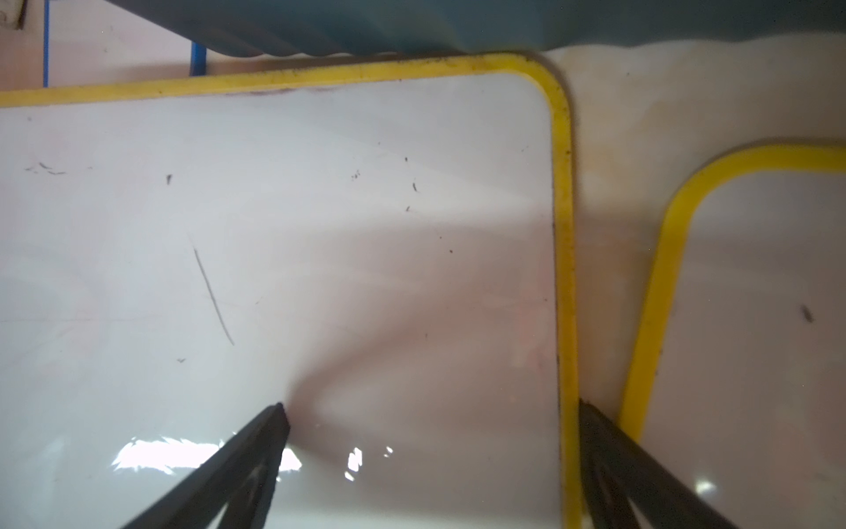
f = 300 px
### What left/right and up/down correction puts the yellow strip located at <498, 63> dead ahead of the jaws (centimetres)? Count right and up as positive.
(2.2, 9.7)

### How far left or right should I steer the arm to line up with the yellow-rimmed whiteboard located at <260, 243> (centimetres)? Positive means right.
-5.3

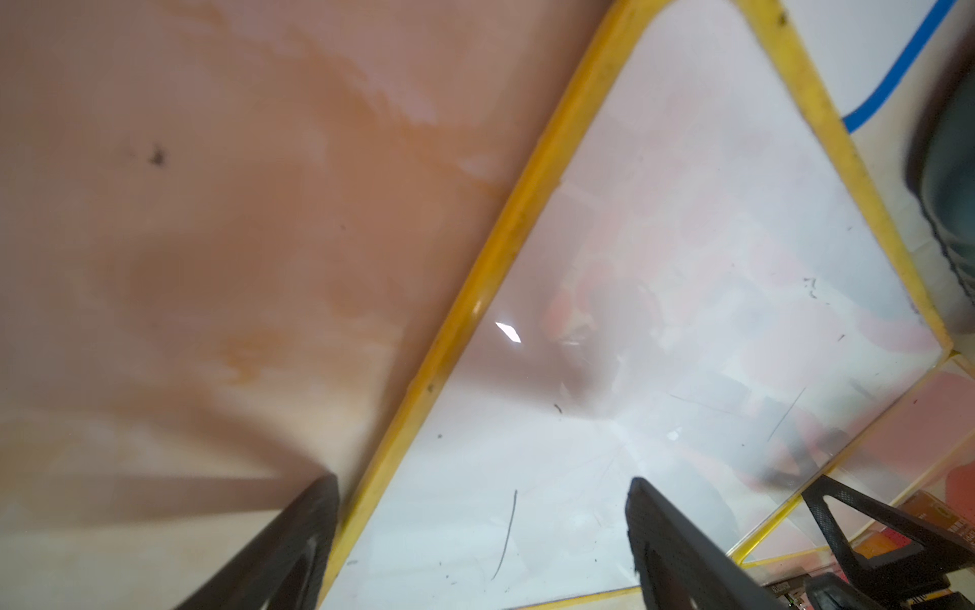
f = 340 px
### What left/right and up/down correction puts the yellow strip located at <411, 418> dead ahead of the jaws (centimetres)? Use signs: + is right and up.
(-1.9, 2.2)

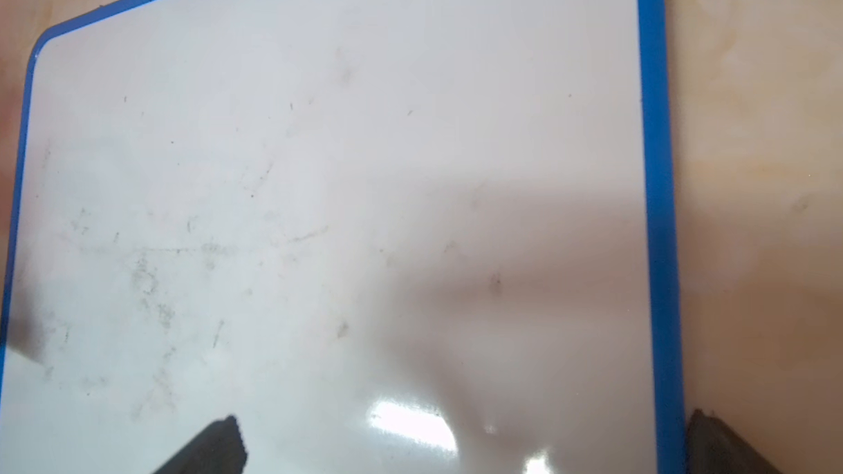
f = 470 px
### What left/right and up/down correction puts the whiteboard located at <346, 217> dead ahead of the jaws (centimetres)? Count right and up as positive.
(-3.5, 1.5)

